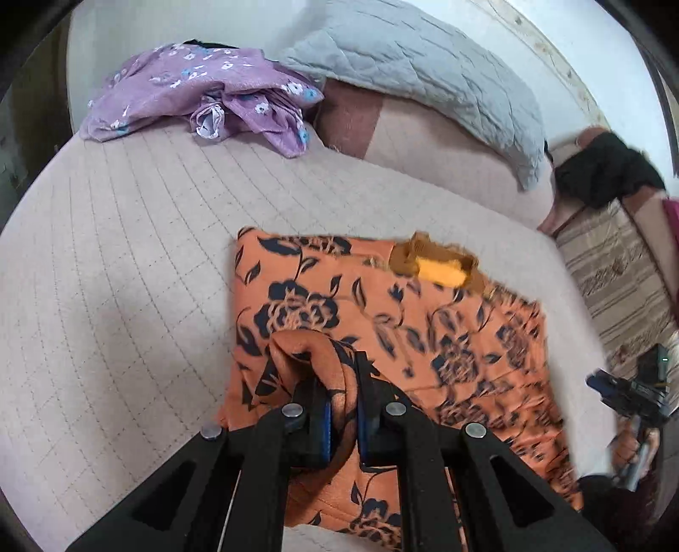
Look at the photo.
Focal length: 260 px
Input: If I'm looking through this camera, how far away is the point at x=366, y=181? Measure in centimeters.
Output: The camera is 39.9 cm from the point at x=366, y=181.
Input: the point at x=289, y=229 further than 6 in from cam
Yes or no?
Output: yes
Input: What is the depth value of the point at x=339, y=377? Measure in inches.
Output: The point at x=339, y=377 sits about 3.5 in away.
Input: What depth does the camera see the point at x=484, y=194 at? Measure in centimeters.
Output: The camera is 53.3 cm from the point at x=484, y=194.
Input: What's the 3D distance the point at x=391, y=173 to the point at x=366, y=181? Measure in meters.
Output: roughly 0.089 m
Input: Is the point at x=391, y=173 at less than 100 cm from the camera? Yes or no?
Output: yes
